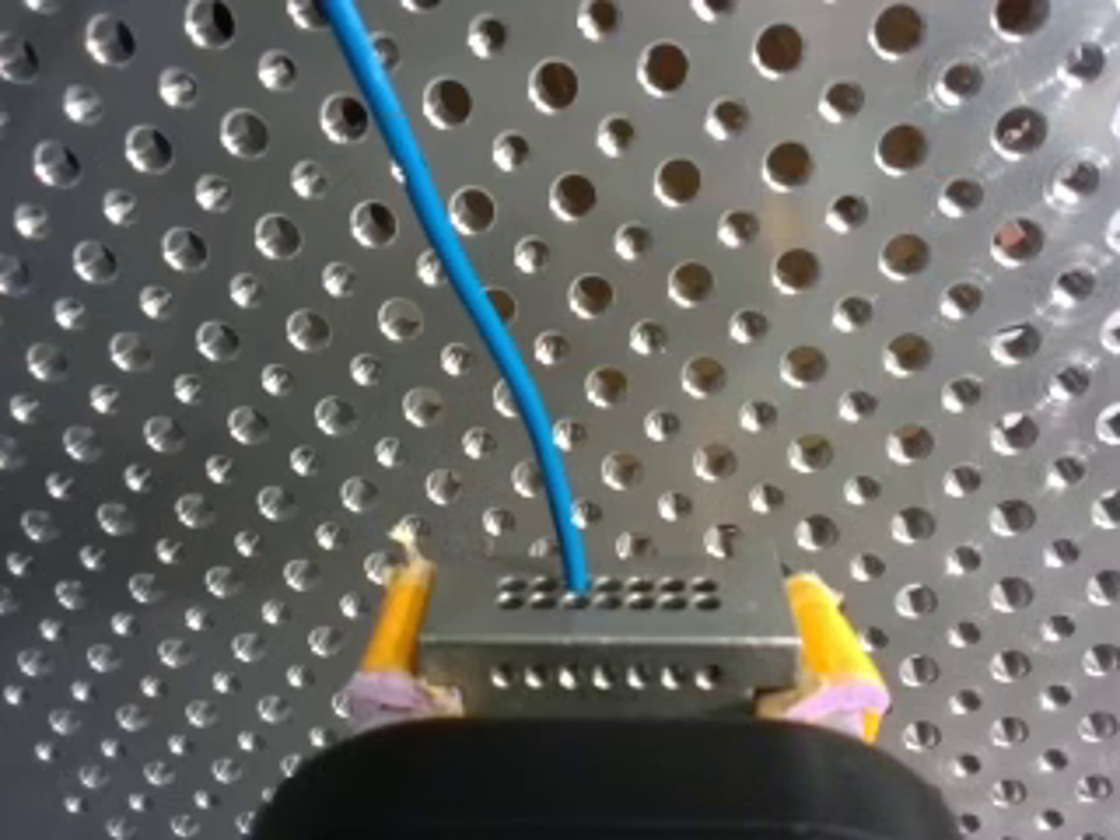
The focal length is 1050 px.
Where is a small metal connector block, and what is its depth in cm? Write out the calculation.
Pixel: (666, 645)
Endpoints: (421, 638), (796, 638)
Size in pixels = 796 − 421 = 375 px
Real size ≈ 4.3 cm
Distance from the camera = focal length × real size ÷ size in pixels = 1050 × 4.3 ÷ 375 = 12.0 cm
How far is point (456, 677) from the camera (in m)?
0.124
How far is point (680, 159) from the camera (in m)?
0.195
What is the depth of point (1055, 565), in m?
0.228
